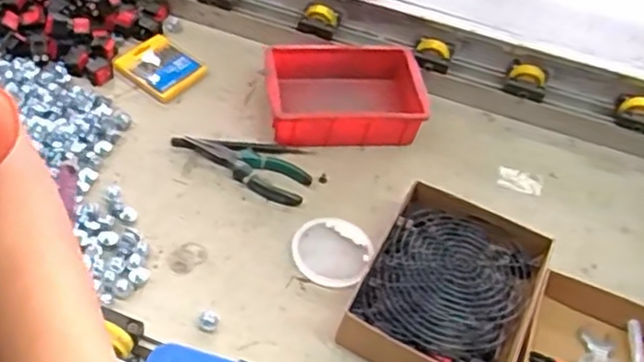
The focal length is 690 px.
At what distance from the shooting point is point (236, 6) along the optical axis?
0.973 m

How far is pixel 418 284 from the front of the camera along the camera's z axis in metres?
0.721

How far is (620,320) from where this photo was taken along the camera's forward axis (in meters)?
0.757

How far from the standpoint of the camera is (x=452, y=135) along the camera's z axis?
3.080 ft

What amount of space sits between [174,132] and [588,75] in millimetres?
550

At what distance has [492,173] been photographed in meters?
0.896

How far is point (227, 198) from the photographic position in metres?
0.812

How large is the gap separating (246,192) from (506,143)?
36.4 centimetres

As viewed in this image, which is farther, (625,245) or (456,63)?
(456,63)

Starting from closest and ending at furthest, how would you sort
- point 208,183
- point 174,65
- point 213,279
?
1. point 213,279
2. point 208,183
3. point 174,65

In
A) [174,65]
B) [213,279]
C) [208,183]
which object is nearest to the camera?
[213,279]

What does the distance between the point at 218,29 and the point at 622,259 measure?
2.012 ft

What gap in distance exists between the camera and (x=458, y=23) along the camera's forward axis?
97.5 cm

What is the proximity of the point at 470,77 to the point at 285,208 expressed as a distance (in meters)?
0.336

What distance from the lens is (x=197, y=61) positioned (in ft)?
3.090

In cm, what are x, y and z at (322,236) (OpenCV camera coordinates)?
(0.0, 6.3, 79.3)

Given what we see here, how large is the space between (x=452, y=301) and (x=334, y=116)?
0.272 m

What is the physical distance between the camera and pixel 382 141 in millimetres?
895

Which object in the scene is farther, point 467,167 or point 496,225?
point 467,167

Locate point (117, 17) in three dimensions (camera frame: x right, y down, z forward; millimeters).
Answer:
(-285, -229, 949)

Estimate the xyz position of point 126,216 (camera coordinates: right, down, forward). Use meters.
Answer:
(-0.218, 0.039, 0.755)

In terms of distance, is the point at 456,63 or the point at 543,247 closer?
the point at 543,247

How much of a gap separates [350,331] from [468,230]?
7.51 inches
